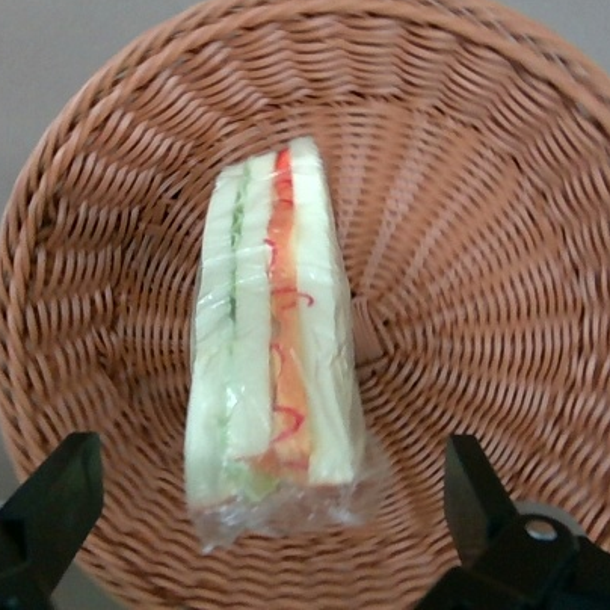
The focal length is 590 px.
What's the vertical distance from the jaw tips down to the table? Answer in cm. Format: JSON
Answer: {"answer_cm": 13}
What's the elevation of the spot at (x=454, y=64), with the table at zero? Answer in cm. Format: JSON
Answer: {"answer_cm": 4}
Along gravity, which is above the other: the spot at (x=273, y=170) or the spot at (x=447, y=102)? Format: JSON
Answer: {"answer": "spot at (x=273, y=170)"}
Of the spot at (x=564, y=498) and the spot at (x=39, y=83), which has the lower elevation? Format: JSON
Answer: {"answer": "spot at (x=39, y=83)"}
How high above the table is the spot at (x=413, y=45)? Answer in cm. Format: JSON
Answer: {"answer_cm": 4}
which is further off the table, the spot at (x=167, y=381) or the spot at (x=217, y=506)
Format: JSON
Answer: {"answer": "spot at (x=217, y=506)"}
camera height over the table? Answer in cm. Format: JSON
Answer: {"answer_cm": 28}
